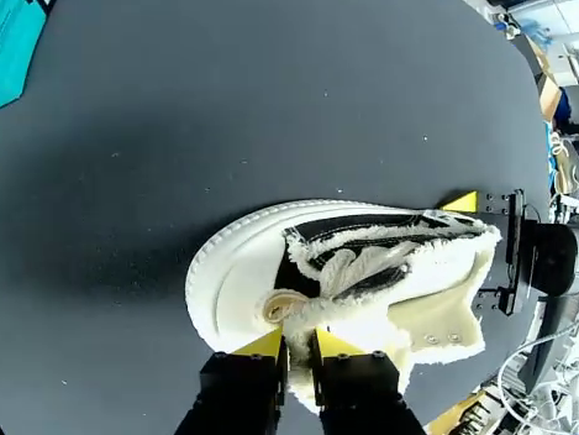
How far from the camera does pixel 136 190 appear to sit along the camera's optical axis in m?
0.148

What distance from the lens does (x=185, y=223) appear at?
6.27 inches

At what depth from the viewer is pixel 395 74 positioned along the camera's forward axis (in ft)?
0.657

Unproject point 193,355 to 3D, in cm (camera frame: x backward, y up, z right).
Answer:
(-16.4, -10.0, -7.3)

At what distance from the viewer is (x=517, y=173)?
285 mm

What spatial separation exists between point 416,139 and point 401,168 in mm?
36

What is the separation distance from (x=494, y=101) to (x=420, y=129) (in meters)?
0.192

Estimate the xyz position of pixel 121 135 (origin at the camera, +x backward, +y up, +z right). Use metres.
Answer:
(-0.141, 0.056, -0.111)

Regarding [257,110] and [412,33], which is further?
[412,33]

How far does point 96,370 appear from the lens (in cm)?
13.9

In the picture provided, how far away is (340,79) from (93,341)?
0.279 meters

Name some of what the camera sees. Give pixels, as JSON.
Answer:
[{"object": "fleece tongue", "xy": [305, 316]}]

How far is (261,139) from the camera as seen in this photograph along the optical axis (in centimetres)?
17.0

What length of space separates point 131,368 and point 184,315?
70 millimetres

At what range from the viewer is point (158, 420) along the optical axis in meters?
0.155

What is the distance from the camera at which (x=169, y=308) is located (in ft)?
0.520

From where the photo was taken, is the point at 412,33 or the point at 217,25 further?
the point at 412,33

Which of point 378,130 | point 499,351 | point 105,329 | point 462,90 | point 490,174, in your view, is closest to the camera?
point 105,329
